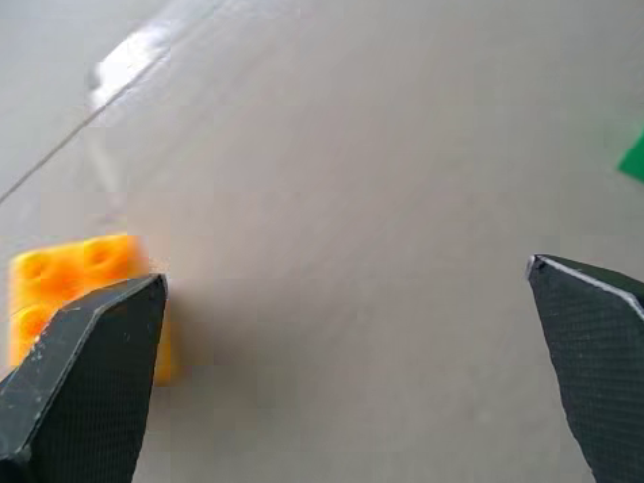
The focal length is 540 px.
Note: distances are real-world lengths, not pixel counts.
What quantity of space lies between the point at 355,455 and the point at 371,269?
2.26 inches

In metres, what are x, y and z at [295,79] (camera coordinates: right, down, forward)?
(-0.011, -0.065, 0.217)

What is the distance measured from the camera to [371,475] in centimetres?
14.1

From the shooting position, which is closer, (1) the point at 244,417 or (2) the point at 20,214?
(1) the point at 244,417

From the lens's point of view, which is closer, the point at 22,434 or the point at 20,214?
the point at 22,434

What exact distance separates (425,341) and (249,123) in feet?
0.35

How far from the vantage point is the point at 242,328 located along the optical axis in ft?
0.53

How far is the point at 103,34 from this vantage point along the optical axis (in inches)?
9.24

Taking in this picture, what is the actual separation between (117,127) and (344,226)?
0.10 meters

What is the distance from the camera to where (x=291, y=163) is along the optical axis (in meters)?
0.20

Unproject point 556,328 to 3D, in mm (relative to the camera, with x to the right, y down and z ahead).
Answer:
(41, 15, 94)

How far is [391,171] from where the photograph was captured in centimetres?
19.2

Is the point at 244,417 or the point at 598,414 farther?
the point at 244,417

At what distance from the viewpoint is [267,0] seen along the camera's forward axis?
241mm

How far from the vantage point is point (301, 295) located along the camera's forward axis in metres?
0.17

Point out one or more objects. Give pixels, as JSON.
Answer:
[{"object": "yellow cube", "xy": [71, 287]}]

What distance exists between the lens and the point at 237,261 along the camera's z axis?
17.5cm

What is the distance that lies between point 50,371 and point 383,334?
0.11 meters
